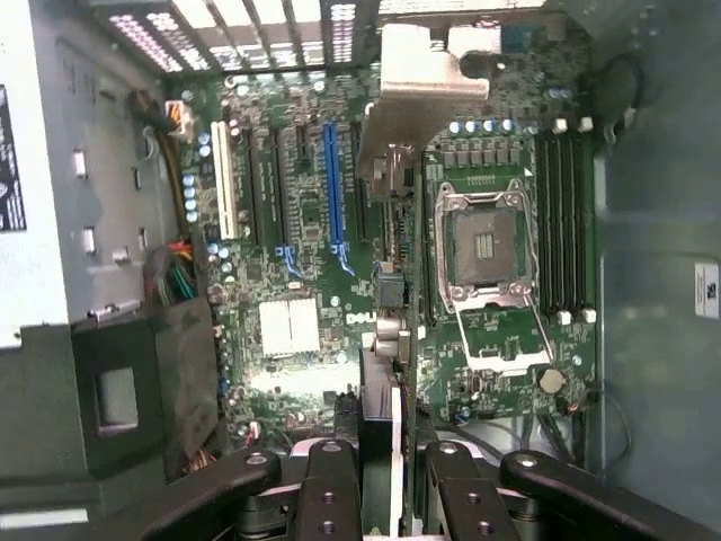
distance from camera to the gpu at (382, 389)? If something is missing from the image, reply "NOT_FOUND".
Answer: The gpu at (382, 389) sits about 13.4 centimetres away.
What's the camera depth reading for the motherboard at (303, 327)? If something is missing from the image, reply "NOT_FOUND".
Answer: Looks like 34.5 centimetres.
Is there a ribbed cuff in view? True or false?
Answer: False
